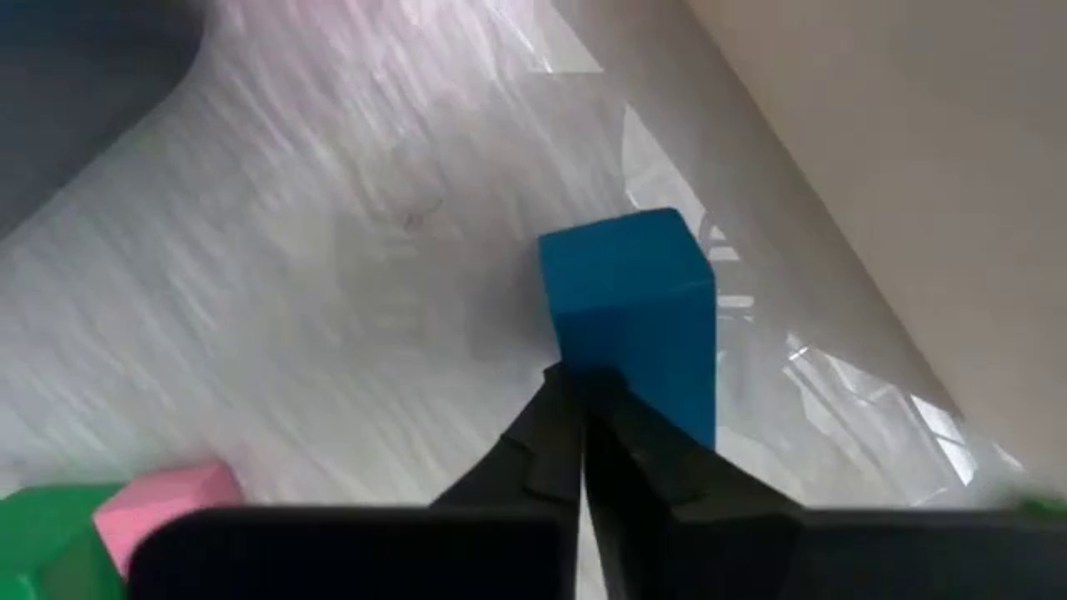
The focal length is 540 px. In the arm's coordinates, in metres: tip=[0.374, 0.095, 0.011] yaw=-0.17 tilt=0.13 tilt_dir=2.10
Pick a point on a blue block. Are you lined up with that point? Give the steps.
Blue block: at (634, 319)
Spot straight below the gripper: (584, 365)
Gap right in the image ~ 0.008 m
Gap up in the image ~ 0.018 m
Image right, in the arm's axes = (cos(yaw), sin(yaw)) = (cos(-0.17), sin(-0.17)) = (0.986, -0.169)
Image up, in the arm's axes = (-sin(yaw), cos(yaw)) = (0.169, 0.986)
Move = gap right * image right + gap up * image up = 0.008 * (0.986, -0.169) + 0.018 * (0.169, 0.986) = (0.011, 0.016) m
Goal = tip + move = (0.374, 0.095) + (0.011, 0.016) = (0.385, 0.111) m
Distance to move = sqrt(0.011**2 + 0.016**2) = 0.019 m
Lined up (within 0.02 m)? 0.019 < 0.02, so yes
